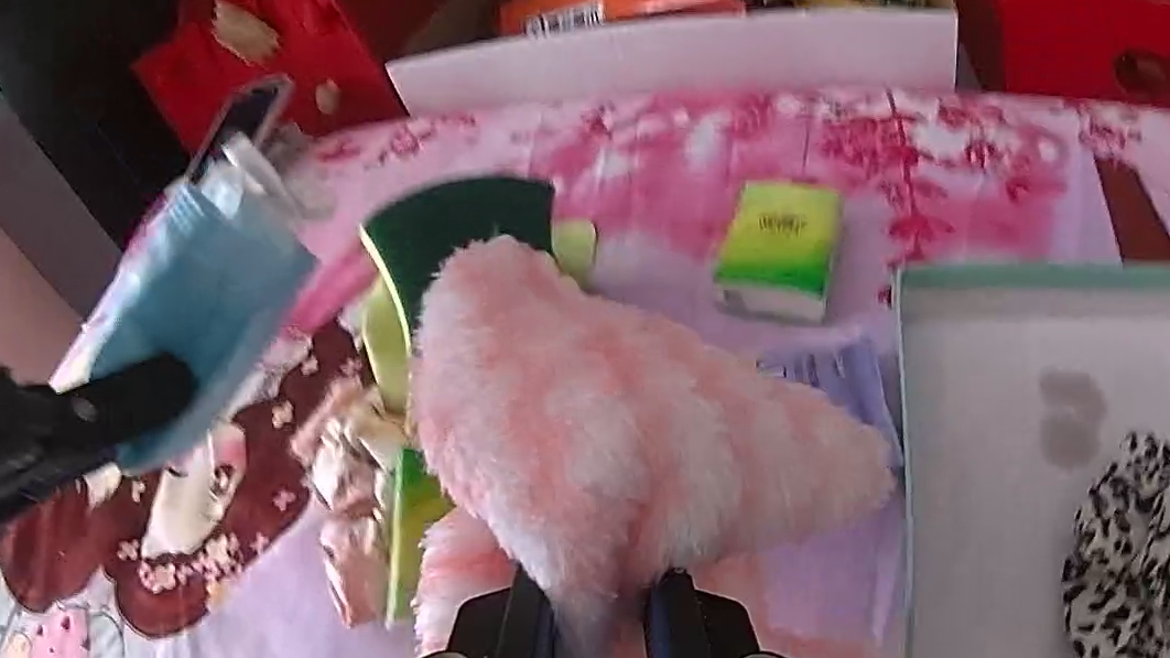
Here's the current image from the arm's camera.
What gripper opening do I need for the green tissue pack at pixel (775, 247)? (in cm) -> 4.7 centimetres.
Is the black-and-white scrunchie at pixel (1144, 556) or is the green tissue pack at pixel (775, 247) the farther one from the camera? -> The green tissue pack.
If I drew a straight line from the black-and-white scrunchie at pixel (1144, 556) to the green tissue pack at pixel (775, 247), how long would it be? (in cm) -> 18.4 centimetres.
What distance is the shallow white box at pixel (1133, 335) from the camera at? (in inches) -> 8.3 inches.
